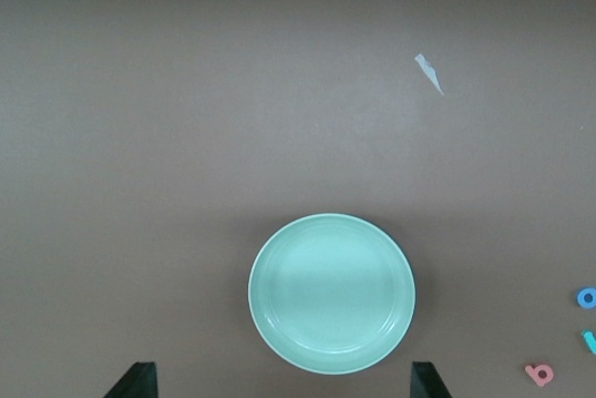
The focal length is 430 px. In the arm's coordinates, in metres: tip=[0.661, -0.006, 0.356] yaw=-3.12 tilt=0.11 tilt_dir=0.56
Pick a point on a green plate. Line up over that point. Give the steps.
Green plate: pixel (332, 286)
Going straight down, the gripper lands at: (332, 218)
Gap right in the picture ≈ -0.001 m
Gap up in the picture ≈ -0.087 m
Picture right, in the arm's axes = (cos(yaw), sin(yaw)) = (cos(-3.12), sin(-3.12)) = (-1.000, -0.022)
Picture up, in the arm's axes = (-sin(yaw), cos(yaw)) = (0.022, -1.000)
Move = gap right · picture right + gap up · picture up = -0.001 · (-1.000, -0.022) + (-0.087) · (0.022, -1.000) = (-0.001, 0.087) m
Target = tip + move = (0.661, -0.006) + (-0.001, 0.087) = (0.660, 0.081) m
Distance to move = √((-0.001)² + 0.087²) = 0.087 m
Already lined up (within 0.02 m)? 0.087 ≥ 0.02, so no
